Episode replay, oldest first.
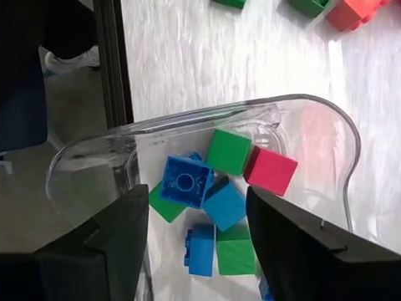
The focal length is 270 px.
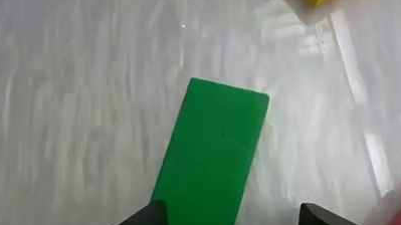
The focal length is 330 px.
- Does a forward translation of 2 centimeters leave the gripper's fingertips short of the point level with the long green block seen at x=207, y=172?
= No.
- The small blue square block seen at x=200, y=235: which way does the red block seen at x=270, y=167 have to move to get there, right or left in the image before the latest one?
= left
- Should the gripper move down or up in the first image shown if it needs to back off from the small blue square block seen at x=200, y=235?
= up
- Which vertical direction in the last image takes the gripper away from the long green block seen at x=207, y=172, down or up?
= down
